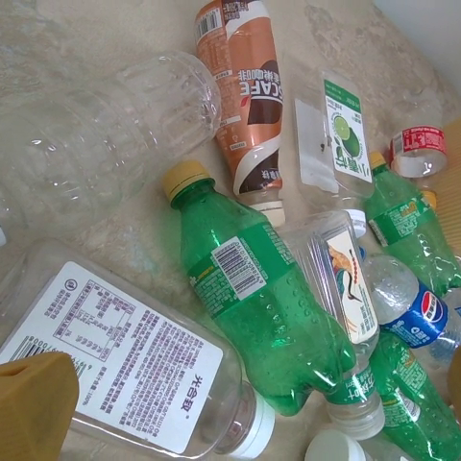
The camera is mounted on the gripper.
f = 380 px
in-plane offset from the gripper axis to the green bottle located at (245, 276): Left: 0.7 centimeters, then down: 4.0 centimeters.
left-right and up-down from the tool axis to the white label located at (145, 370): Left: 5.3 centimeters, then down: 6.5 centimeters.
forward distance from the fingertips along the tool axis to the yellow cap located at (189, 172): 15.6 centimeters.
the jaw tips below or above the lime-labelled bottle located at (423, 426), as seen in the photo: Above.
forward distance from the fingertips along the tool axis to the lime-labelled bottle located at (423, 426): 13.0 centimeters.
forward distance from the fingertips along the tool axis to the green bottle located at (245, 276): 10.0 centimeters.
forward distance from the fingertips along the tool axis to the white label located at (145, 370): 5.8 centimeters.
